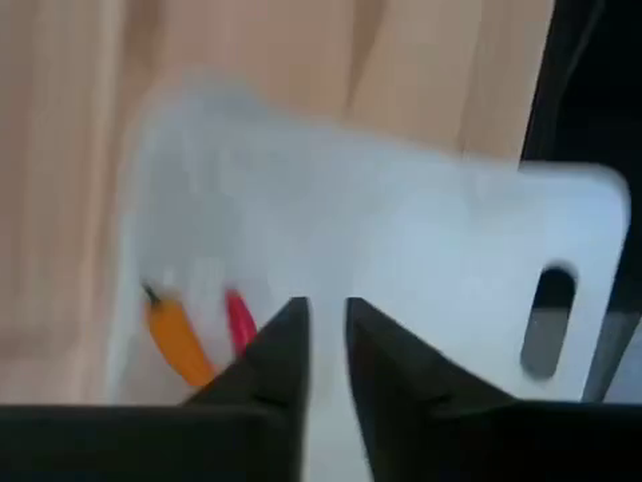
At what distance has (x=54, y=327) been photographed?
0.171 meters

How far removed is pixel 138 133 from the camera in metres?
0.172

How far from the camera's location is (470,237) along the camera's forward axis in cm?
24.3

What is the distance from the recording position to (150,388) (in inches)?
7.59

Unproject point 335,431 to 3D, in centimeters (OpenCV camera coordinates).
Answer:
(0.7, 10.0, 22.7)

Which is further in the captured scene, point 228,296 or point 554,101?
point 554,101

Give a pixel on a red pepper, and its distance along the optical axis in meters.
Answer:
[242, 322], 0.202 meters

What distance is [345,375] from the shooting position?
0.760 ft

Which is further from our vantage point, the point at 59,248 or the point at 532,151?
the point at 532,151

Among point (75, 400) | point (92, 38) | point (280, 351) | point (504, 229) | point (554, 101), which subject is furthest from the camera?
point (554, 101)

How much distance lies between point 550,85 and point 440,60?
0.078 meters

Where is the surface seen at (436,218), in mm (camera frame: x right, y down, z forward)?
(63, -12, 244)

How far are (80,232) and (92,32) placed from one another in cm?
7.7

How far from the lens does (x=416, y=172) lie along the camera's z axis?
0.234 meters

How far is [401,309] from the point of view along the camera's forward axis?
24.6cm

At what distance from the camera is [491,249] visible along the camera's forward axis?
23.5cm

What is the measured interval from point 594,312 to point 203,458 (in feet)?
0.690

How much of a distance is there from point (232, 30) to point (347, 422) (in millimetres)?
198

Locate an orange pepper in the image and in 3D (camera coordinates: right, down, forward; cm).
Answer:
(178, 339), at (-6.6, 4.5, 19.4)
